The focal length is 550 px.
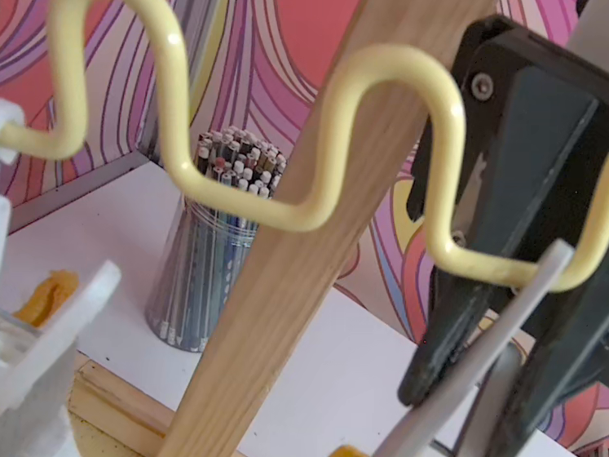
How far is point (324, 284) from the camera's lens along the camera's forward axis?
0.29 meters

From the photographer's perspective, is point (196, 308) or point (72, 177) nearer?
point (196, 308)

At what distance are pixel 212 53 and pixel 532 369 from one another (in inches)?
26.38

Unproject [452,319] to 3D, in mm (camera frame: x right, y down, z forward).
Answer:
(28, 16, 97)

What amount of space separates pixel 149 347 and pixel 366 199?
1.105 feet

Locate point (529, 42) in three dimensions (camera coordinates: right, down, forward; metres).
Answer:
(0.060, -0.045, 0.145)

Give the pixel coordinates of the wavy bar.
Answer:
(378,68)

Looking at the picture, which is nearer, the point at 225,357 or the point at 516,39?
the point at 516,39

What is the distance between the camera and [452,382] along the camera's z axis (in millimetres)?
95

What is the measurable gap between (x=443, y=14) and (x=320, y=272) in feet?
0.42

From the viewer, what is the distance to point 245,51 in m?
0.70

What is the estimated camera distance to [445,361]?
98 mm

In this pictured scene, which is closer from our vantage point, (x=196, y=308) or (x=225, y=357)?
(x=225, y=357)

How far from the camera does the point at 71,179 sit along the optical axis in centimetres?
66.4

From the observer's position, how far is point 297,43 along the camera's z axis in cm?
66.8

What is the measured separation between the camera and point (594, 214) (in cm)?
9.3

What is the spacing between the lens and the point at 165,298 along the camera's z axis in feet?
1.72

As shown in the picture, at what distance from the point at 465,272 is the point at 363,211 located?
0.17 meters
